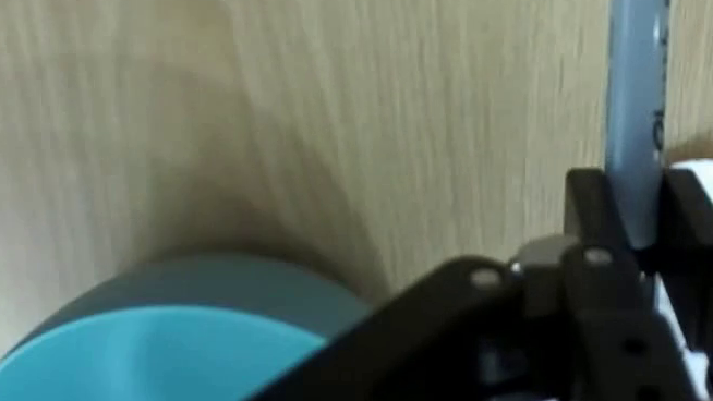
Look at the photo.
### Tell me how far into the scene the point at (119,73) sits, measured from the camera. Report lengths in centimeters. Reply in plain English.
About 29.3 cm from the camera.

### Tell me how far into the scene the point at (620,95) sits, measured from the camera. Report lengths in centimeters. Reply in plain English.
About 14.8 cm from the camera.

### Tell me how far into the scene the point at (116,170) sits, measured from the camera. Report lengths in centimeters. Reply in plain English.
About 31.3 cm from the camera.

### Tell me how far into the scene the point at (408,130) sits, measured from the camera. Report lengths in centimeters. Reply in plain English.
About 29.0 cm from the camera.

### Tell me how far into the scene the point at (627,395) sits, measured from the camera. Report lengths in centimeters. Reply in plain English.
About 8.7 cm from the camera.

